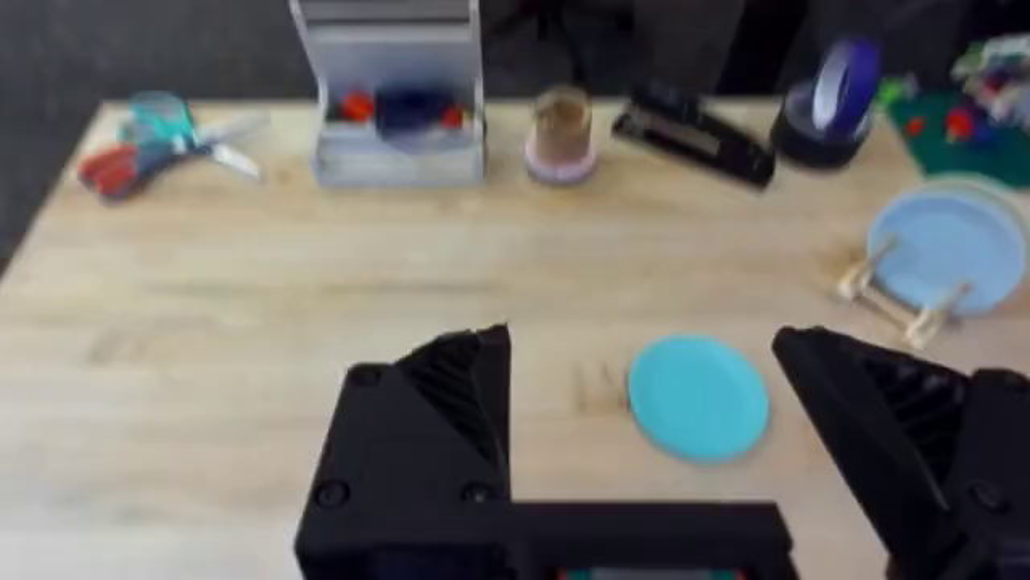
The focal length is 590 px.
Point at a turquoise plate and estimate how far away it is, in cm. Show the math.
Pixel: (697, 397)
Opposite edges: (628, 399), (768, 399)
Apparent size = 768 - 628 = 140 px
Real size ≈ 11.6 cm
Depth = focal length * real size / apparent size = 590 * 11.6 / 140 = 48.9 cm
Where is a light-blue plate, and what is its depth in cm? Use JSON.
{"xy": [947, 245], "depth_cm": 49.0}
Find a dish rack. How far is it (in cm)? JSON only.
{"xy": [926, 327], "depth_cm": 51.9}
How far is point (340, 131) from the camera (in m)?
0.627
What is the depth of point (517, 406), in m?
0.496
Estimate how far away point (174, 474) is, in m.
0.466
